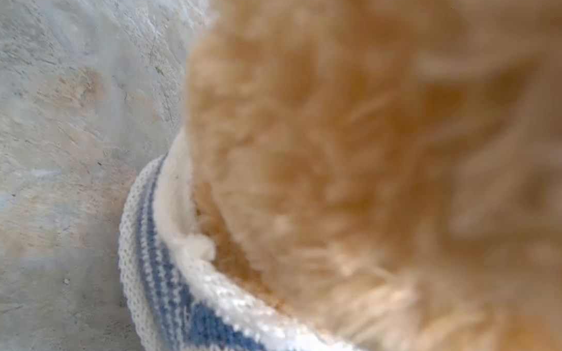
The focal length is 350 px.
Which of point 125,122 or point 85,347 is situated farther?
point 125,122

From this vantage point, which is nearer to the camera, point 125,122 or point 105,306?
point 105,306

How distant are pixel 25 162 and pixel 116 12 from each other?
0.323 ft

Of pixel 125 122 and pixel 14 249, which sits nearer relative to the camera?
pixel 14 249

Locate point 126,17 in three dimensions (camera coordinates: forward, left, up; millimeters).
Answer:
(199, 84, 77)

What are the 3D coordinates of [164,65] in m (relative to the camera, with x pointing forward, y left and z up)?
(0.211, 0.068, 0.058)

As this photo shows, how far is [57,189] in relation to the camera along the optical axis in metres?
0.136

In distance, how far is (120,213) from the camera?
155 millimetres

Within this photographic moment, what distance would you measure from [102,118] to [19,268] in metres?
0.076

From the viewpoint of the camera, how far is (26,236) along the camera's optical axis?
12.0 centimetres

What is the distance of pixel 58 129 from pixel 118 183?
0.103ft

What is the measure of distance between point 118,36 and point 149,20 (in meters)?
0.029

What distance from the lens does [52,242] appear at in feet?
0.415

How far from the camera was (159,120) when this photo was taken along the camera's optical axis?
0.636ft

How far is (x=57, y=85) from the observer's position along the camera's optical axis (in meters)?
0.152

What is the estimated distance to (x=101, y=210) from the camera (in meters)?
0.148

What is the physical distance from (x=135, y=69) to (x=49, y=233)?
0.098m

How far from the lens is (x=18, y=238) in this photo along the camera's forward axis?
118 mm

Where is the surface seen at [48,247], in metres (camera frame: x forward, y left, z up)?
(0.125, 0.090, -0.026)

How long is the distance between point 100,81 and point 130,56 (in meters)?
0.027

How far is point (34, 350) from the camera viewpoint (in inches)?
4.25
